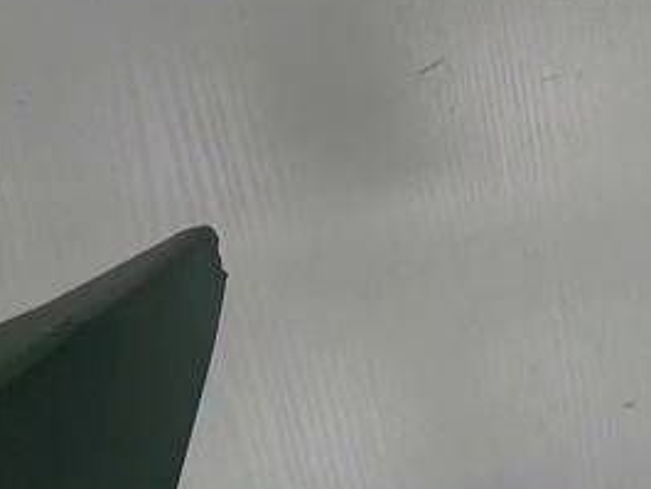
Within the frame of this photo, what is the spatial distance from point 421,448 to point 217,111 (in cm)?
16.6

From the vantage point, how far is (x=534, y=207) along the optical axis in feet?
1.306

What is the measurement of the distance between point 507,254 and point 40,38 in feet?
0.667

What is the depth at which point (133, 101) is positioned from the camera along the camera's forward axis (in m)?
0.390

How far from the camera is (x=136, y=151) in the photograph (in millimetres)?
394

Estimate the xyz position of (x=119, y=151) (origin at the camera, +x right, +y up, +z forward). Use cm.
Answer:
(-7.9, 3.8, 39.4)

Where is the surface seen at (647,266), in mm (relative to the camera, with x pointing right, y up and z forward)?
(139, -10, 404)

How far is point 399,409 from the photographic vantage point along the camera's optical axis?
41.7 cm

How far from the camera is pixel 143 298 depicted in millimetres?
125

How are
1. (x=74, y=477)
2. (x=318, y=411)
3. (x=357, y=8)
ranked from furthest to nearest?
1. (x=318, y=411)
2. (x=357, y=8)
3. (x=74, y=477)

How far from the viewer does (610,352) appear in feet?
1.351

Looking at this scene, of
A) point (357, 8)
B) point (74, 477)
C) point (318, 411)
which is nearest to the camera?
point (74, 477)

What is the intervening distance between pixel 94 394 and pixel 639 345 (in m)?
0.340

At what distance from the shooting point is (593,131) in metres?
0.391

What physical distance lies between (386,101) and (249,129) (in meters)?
0.056

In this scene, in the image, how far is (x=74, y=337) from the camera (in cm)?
10.8

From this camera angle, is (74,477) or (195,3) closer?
(74,477)

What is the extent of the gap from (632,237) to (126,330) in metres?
0.321

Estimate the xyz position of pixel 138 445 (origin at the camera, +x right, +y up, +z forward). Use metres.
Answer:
(-0.022, -0.024, 0.126)

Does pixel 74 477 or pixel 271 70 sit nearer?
pixel 74 477

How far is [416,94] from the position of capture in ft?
1.274

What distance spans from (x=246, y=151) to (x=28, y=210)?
0.086 meters

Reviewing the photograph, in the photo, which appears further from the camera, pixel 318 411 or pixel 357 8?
pixel 318 411
